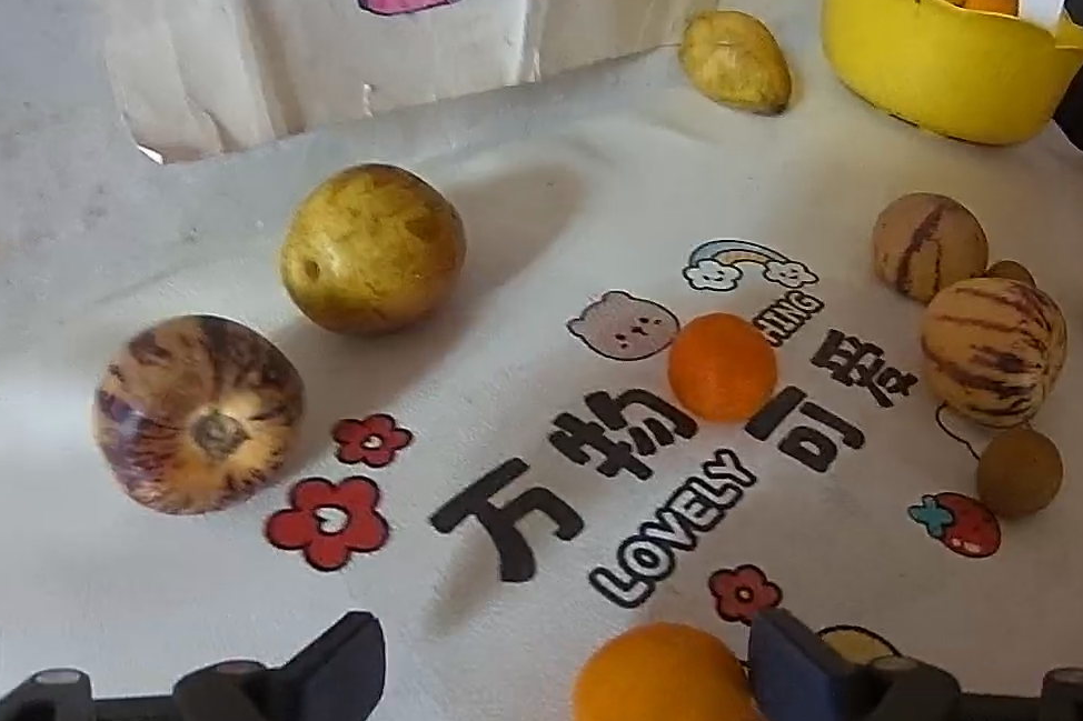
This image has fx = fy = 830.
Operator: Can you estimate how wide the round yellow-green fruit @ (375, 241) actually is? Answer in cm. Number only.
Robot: 5.4
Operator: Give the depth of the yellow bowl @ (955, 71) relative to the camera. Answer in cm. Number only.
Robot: 42.1
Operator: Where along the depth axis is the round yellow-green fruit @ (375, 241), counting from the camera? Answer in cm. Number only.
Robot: 22.7
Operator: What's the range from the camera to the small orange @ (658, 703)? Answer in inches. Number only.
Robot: 5.8
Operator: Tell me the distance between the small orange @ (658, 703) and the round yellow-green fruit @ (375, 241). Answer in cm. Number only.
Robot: 15.0
